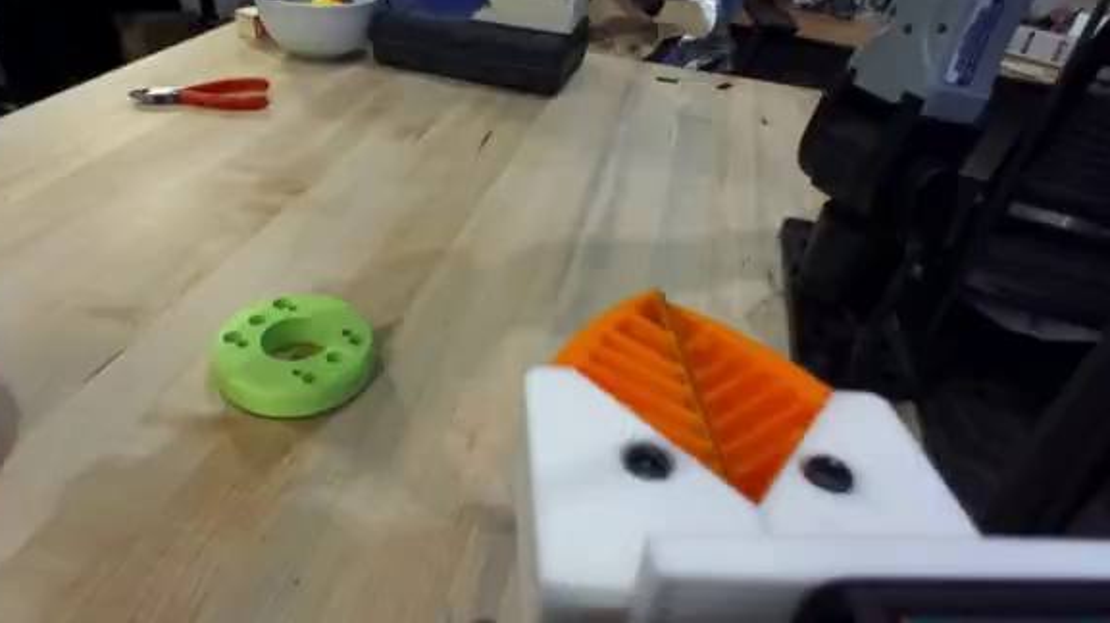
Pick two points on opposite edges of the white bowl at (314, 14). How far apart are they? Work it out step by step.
Actual span ≈ 12.8 cm
Edge pixels: (258, 16), (372, 16)
Apparent span = 372 − 258 = 114 px
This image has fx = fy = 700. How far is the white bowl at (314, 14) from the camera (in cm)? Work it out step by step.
Distance from the camera = focal length × actual span ÷ apparent span = 700 × 12.8 ÷ 114 = 78.6 cm
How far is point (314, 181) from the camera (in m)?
0.591
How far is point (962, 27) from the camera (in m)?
0.355
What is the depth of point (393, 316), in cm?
45.0
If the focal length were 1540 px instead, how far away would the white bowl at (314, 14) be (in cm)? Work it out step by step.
Distance from the camera = focal length × actual span ÷ apparent span = 1540 × 12.8 ÷ 114 = 172.9 cm
